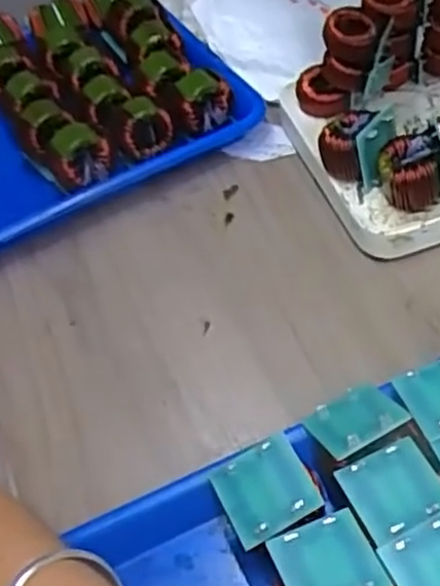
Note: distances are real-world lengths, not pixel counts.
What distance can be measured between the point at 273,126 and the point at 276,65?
6.2 cm

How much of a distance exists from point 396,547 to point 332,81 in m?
0.39

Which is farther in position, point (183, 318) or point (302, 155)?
point (302, 155)

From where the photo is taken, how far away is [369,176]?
1.721 ft

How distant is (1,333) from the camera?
531 mm

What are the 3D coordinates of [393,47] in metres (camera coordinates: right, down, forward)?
(0.138, -0.190, 0.582)

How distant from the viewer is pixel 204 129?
24.24 inches

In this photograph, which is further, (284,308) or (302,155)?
(302,155)

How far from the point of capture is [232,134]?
1.992 ft

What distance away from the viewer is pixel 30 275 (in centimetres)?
55.9

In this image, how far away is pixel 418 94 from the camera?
1.955ft

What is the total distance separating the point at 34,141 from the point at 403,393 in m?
0.37

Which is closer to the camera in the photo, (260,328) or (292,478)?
(292,478)

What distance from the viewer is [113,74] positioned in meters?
0.64

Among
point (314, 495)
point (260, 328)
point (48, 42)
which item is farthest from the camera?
point (48, 42)

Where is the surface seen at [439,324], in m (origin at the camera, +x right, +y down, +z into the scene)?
(0.146, 0.021, 0.469)

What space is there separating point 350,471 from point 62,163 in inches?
13.58

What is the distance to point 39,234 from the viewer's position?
22.90 inches

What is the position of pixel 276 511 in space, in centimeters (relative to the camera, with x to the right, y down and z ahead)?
(2.8, 10.8, 34.7)

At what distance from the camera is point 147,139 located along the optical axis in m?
0.60

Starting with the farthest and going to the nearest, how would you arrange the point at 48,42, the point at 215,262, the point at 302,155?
the point at 48,42
the point at 302,155
the point at 215,262

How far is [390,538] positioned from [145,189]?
0.37 meters

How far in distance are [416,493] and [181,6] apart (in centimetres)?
55.9
